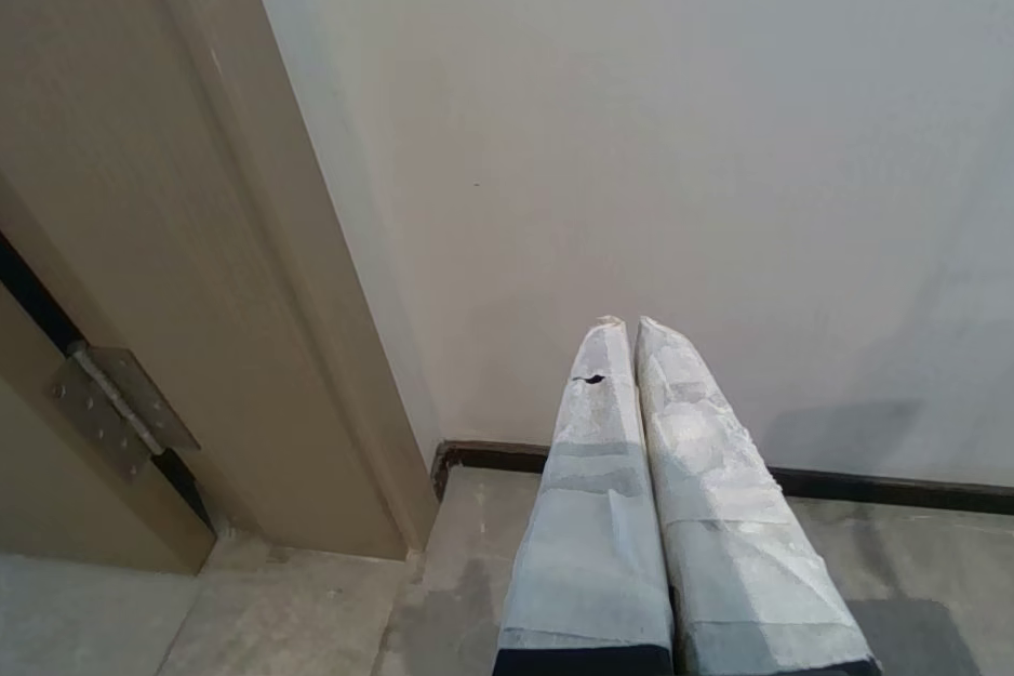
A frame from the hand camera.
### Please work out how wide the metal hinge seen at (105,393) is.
Around 8.9 centimetres, I'd say.

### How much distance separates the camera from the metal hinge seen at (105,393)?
Depth: 71.6 centimetres.

